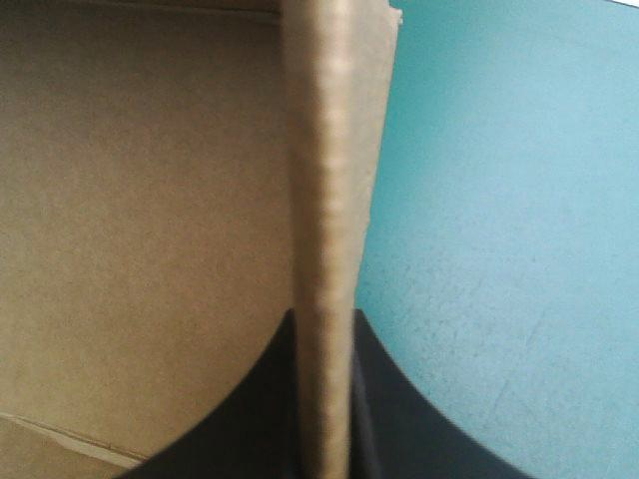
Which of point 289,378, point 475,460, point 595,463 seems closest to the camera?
point 475,460

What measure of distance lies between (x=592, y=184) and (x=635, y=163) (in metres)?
0.036

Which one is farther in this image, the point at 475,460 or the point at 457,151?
the point at 457,151

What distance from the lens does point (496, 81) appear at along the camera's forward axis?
40.9cm

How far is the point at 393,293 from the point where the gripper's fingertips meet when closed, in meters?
0.245

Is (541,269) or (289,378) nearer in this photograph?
(289,378)

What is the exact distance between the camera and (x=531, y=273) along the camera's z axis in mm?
351

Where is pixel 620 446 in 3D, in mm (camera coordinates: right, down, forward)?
(188, 144, 310)

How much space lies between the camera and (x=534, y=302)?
1.131ft

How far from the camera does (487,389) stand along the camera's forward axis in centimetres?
33.1

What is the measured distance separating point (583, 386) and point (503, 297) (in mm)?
72

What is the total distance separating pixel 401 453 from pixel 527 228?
1.086 feet

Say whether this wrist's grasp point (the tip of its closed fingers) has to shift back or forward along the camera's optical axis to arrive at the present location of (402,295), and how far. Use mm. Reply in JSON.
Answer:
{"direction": "forward", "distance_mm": 237}

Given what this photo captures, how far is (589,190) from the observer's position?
1.205 feet

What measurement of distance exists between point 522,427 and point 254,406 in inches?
11.84

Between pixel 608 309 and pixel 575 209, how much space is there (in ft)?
0.243

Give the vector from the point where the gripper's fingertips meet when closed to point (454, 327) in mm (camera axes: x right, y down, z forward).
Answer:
(94, 46, 224)

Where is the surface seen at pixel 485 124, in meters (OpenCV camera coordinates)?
(0.134, -0.074, 0.397)

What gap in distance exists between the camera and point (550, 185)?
14.65 inches

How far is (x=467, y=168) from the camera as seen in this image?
38.6cm

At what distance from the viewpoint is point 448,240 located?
368mm

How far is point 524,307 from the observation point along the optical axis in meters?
0.345

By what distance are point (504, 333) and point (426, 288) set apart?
2.33 inches

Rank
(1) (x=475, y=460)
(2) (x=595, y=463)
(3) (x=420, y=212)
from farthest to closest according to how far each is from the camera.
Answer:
(3) (x=420, y=212)
(2) (x=595, y=463)
(1) (x=475, y=460)

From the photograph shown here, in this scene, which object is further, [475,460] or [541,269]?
[541,269]

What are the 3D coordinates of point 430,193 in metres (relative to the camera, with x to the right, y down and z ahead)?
(0.087, -0.018, 0.383)

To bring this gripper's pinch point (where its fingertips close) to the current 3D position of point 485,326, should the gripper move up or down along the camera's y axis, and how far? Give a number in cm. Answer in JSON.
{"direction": "down", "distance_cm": 4.5}
